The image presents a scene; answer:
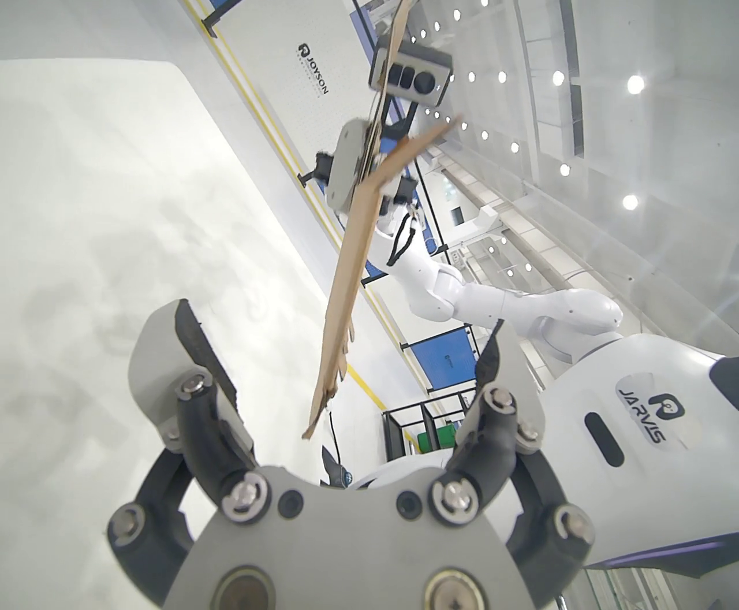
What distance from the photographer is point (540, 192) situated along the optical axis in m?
5.021

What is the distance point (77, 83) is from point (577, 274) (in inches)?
237.70

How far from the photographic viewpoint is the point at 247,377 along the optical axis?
366mm

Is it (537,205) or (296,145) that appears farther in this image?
(537,205)

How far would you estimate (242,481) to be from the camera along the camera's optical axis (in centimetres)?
6.0

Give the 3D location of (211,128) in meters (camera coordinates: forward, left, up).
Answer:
(0.487, 0.259, 0.331)

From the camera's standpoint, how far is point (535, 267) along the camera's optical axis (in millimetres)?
5285

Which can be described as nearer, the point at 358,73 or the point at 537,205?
the point at 358,73

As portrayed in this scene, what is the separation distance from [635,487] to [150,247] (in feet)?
1.977

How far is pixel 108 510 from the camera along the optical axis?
0.177 metres

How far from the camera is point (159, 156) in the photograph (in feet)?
1.134

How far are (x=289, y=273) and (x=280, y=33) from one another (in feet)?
9.022

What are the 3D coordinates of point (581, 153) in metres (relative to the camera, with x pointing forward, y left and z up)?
(4.062, -3.566, 2.440)

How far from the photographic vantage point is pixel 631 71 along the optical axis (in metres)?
2.790

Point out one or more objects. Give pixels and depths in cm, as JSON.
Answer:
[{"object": "counter", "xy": [87, 173], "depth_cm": 24.7}]

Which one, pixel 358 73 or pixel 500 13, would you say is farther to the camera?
pixel 500 13

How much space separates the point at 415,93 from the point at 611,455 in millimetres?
452

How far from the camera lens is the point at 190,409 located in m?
0.075
